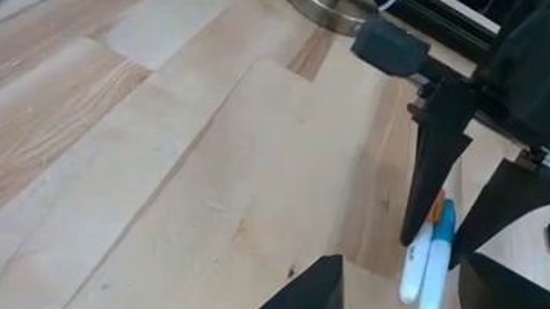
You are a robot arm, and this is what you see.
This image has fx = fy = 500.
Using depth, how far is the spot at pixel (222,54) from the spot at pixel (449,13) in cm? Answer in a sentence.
A string stretched from the spot at pixel (222,54) to the spot at pixel (449,13) would measure 33.3 centimeters.
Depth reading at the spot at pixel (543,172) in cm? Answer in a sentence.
Relative to the camera, the spot at pixel (543,172) sits at a depth of 22.9 centimeters.
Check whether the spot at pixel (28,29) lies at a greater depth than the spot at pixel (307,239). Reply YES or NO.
YES
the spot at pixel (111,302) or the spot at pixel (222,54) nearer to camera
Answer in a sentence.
Between the spot at pixel (111,302) and the spot at pixel (222,54), the one that comes first in depth is the spot at pixel (111,302).
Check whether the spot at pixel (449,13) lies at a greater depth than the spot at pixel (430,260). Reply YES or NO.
YES
